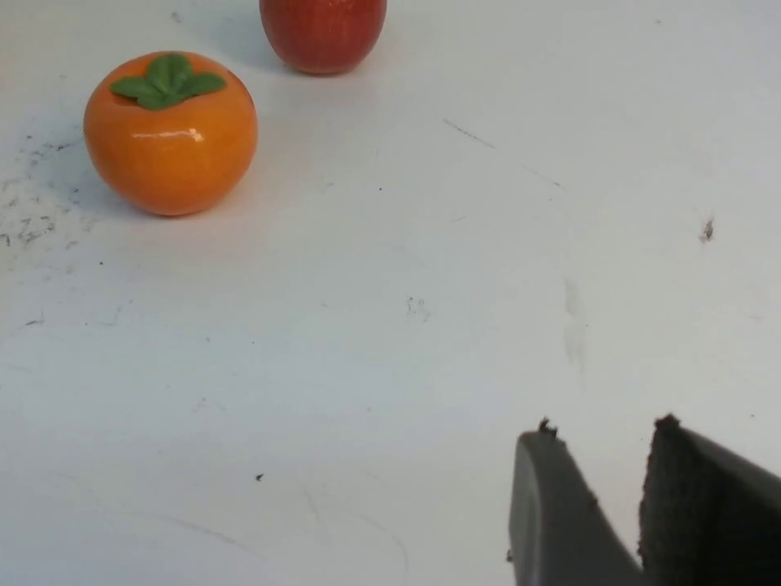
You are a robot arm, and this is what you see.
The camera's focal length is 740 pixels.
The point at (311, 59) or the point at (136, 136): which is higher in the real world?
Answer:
The point at (136, 136).
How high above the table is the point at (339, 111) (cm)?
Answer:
0.0 cm.
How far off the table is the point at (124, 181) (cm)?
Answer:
2.8 cm.
